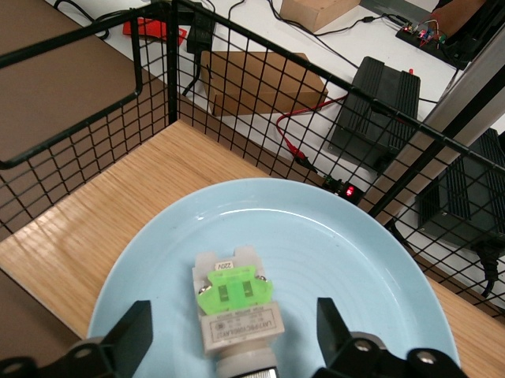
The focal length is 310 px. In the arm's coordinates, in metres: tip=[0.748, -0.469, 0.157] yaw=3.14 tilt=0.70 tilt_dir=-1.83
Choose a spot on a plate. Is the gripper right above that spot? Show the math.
Plate: pixel (355, 260)
Where the gripper would land: (235, 307)
Offset right in the picture ≈ 0.078 m
Offset up in the picture ≈ 0.032 m
Picture right, in the arm's axes = (cos(yaw), sin(yaw)) = (cos(3.14), sin(3.14)) = (-1.000, 0.002)
Picture up, in the arm's axes = (-sin(yaw), cos(yaw)) = (-0.002, -1.000)
Move = offset right * picture right + offset up * picture up = 0.078 * (-1.000, 0.002) + 0.032 * (-0.002, -1.000) = (-0.078, -0.032) m
Goal = tip + move = (0.748, -0.469) + (-0.078, -0.032) = (0.670, -0.501) m
Length of the move = sqrt((-0.078)^2 + (-0.032)^2) = 0.084 m
Lined up (within 0.02 m)? 0.084 >= 0.02, so no
